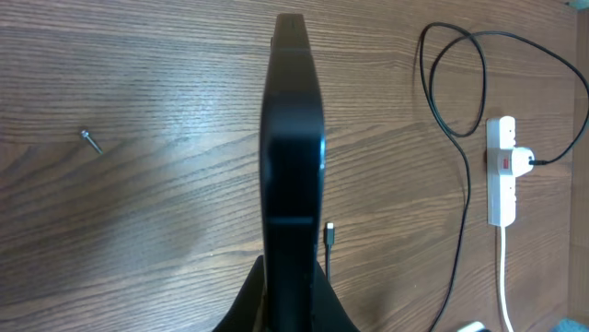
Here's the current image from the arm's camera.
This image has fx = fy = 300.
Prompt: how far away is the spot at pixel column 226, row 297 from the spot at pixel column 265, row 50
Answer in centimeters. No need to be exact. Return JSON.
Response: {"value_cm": 27}

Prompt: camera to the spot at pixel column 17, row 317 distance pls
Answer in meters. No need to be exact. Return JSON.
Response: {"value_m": 0.24}

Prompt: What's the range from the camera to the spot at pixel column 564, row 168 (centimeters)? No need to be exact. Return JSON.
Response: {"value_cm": 74}

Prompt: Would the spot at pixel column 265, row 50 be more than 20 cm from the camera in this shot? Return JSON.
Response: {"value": true}

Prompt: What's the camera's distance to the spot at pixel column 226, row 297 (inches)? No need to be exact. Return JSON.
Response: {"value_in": 13}

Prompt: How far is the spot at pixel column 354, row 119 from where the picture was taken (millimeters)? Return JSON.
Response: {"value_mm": 397}

